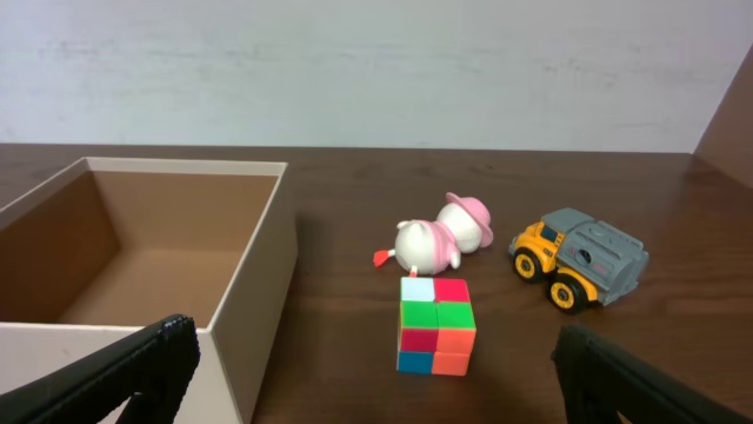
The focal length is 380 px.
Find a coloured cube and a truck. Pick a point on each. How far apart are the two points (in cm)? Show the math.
Coloured cube: at (438, 323), depth ≈ 25.5 cm
Truck: at (571, 251), depth ≈ 31.7 cm
Difference across the image ≈ 12.8 cm
Depth difference = 31.7 - 25.5 = 6.2 cm
Total distance = sqrt(difference across the image^2 + depth difference^2) = sqrt(12.8^2 + 6.2^2) = 14.2 cm
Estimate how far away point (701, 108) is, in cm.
58.8
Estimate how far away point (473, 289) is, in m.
0.35
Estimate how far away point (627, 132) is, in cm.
60.7
